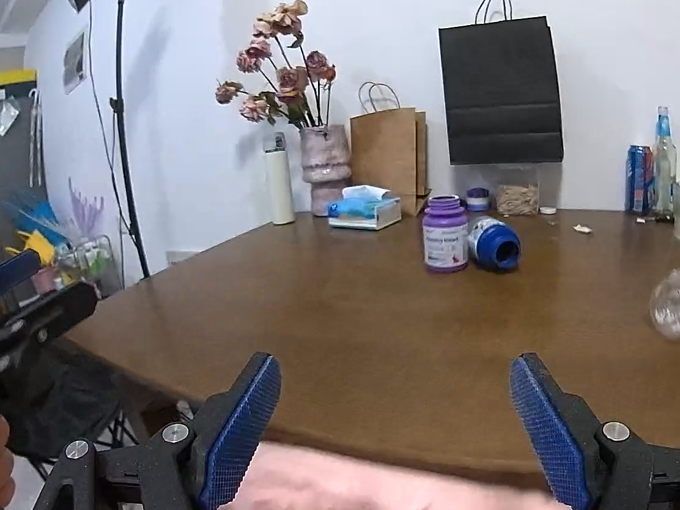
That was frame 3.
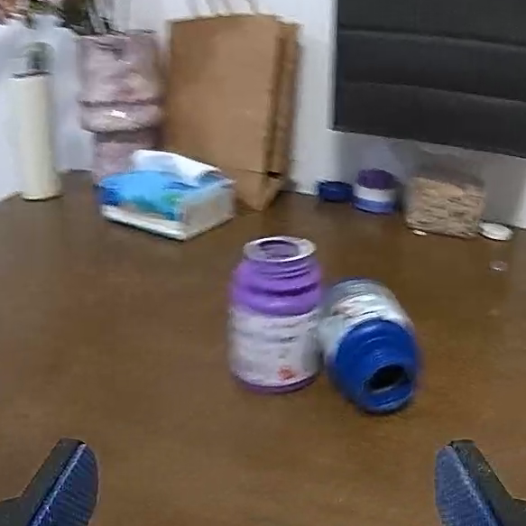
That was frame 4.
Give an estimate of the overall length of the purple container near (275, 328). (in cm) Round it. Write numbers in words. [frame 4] Eleven centimetres.
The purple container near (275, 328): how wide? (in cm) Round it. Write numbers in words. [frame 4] Six centimetres.
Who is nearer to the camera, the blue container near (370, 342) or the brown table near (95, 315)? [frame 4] The blue container.
